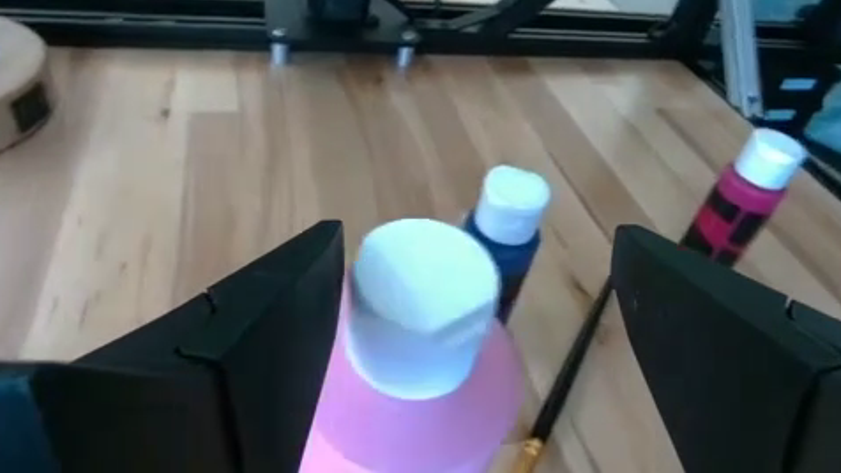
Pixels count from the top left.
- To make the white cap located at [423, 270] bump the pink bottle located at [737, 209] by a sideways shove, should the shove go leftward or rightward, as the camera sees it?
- Rightward.
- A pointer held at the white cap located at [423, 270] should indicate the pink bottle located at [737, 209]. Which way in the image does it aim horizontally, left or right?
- Right.
